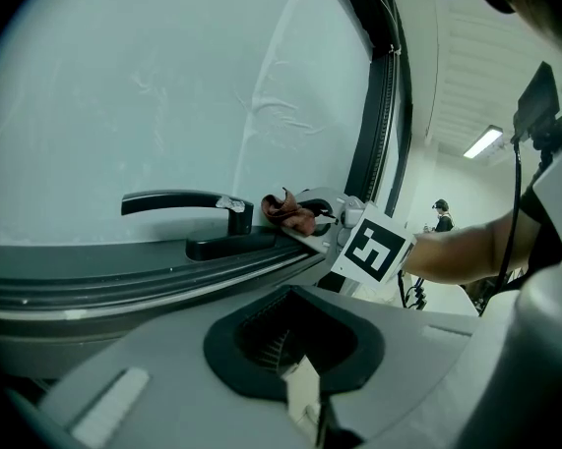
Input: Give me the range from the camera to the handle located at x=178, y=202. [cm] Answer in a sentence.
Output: That's 11.1 centimetres.
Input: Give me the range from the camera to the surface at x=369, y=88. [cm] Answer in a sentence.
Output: That's 35.1 centimetres.
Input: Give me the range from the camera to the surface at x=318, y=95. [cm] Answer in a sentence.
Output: That's 23.0 centimetres.
